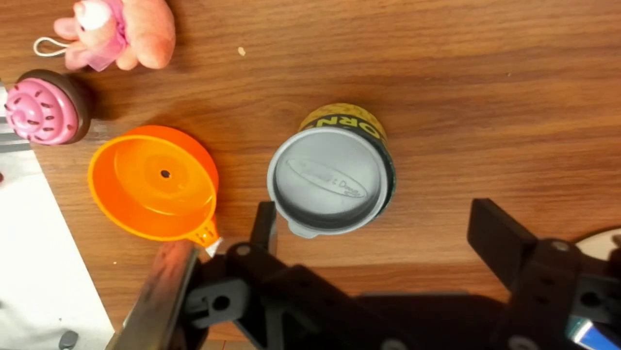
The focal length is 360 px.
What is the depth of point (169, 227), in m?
0.275
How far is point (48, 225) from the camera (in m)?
1.321
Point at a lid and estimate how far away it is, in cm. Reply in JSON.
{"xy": [326, 174], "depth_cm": 19.8}
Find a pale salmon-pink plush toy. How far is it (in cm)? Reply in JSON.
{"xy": [122, 29], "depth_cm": 21.1}
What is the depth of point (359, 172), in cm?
19.5
